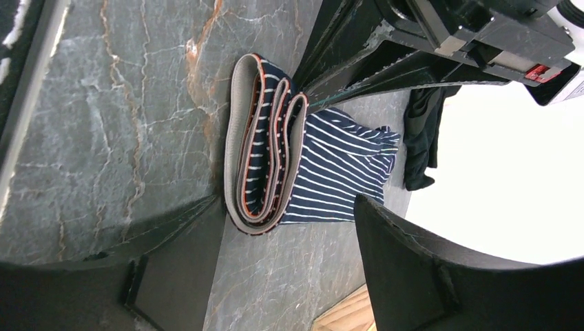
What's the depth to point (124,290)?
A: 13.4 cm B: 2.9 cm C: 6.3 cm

C

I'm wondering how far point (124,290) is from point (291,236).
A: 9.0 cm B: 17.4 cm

B

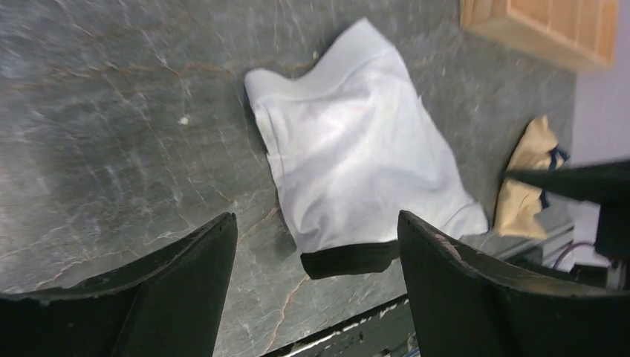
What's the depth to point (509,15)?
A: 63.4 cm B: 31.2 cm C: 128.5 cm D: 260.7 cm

B

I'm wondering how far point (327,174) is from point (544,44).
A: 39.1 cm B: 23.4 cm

A

